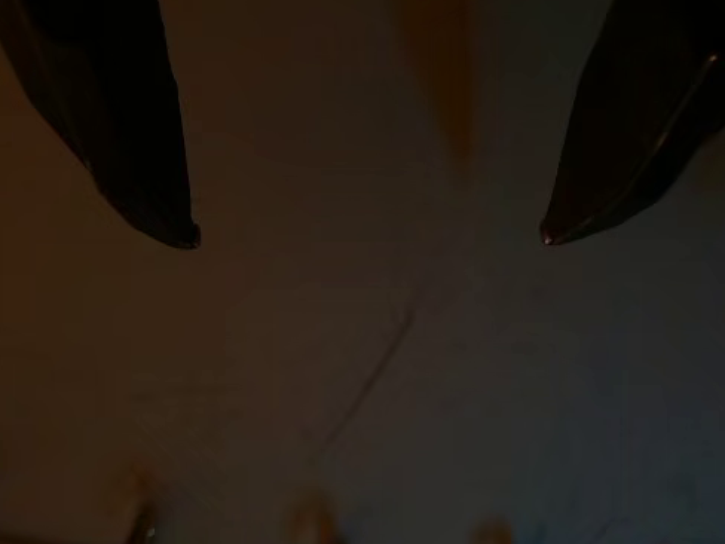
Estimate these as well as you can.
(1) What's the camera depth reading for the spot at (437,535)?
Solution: 14.5 centimeters.
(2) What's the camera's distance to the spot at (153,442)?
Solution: 14.0 centimeters.
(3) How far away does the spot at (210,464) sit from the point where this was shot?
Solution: 14.1 centimeters.
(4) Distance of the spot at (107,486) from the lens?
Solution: 14.0 centimeters.
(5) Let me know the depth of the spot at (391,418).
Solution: 14.1 centimeters.
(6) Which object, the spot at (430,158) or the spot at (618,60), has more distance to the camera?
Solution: The spot at (430,158).
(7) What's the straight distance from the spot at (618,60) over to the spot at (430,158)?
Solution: 4.3 centimeters.
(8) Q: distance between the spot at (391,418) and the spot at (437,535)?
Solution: 3.3 centimeters.
